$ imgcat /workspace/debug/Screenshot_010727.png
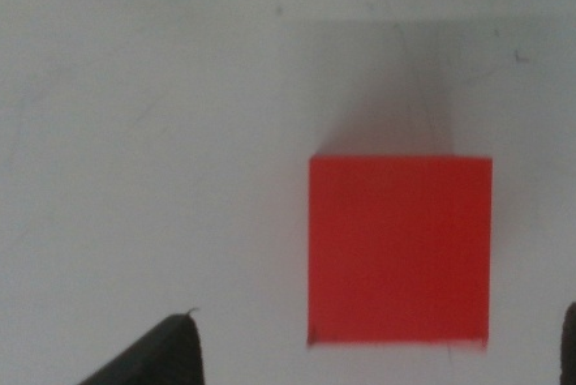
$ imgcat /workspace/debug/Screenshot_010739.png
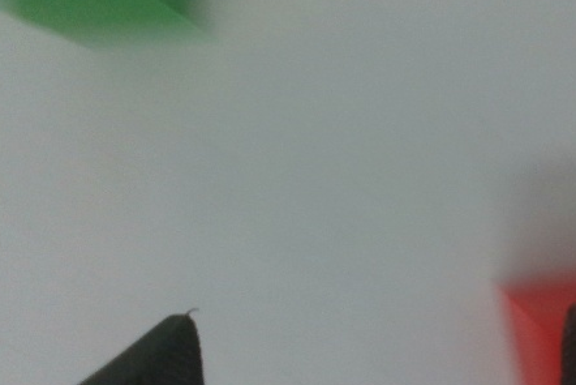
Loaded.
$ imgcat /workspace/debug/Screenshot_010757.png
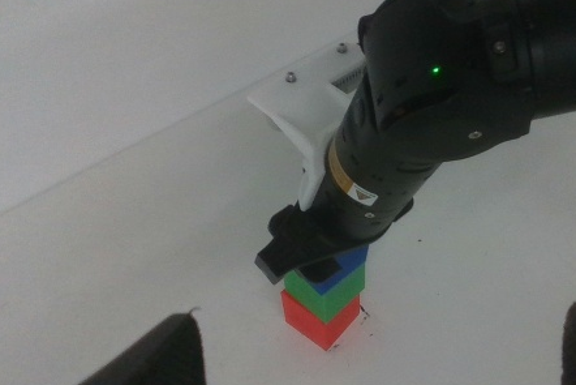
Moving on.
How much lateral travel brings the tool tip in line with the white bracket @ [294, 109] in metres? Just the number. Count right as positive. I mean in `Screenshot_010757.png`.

-0.045

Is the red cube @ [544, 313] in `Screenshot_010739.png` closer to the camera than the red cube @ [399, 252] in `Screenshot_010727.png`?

No

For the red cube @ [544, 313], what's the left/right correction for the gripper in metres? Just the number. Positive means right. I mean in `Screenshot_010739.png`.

0.062

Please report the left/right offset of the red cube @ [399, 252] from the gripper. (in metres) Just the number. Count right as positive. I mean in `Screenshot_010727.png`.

0.004

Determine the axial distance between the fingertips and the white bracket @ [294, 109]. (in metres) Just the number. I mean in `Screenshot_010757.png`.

0.249

